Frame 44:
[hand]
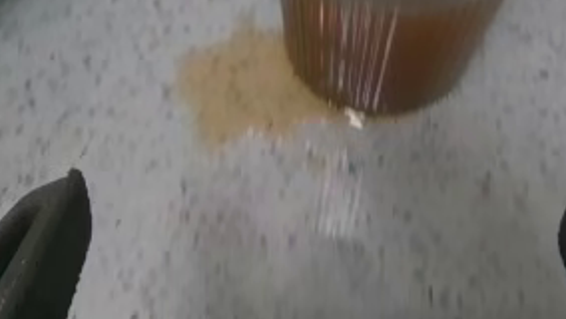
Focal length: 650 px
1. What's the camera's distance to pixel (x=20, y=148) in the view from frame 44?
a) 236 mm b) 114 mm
a
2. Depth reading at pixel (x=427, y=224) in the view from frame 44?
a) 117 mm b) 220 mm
b
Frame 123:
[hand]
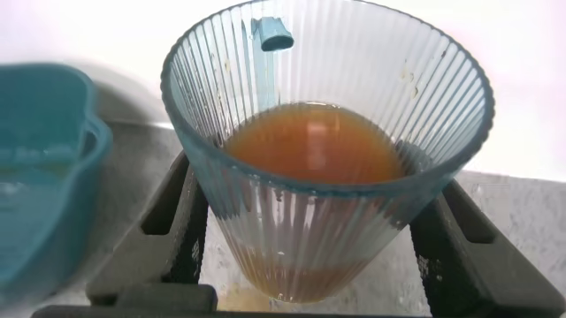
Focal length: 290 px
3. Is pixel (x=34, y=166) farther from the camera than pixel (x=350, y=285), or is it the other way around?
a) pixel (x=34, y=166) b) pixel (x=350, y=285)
a
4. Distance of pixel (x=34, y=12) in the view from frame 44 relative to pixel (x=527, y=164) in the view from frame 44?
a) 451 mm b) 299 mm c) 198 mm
c
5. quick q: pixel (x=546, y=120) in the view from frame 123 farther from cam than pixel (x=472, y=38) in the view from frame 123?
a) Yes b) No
a
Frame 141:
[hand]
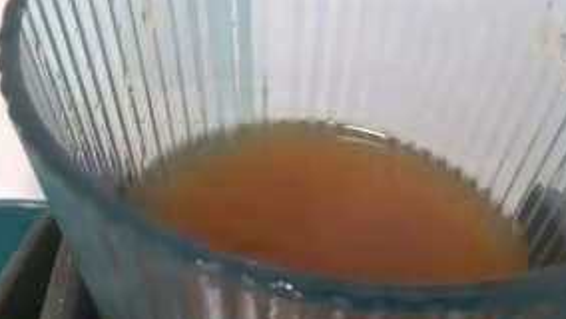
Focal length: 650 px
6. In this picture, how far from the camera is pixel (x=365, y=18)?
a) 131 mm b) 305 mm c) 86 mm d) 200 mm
a
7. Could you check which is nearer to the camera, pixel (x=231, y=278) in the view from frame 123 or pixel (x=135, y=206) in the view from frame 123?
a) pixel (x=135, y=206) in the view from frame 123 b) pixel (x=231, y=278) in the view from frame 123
b
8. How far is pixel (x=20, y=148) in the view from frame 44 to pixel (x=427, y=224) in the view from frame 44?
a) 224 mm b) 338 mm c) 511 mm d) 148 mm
d
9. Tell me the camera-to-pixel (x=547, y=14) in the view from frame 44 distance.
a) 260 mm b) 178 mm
a
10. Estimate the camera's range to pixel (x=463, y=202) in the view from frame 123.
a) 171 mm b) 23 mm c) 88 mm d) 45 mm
c
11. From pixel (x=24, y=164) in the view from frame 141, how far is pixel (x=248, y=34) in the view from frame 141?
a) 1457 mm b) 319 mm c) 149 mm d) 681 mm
b
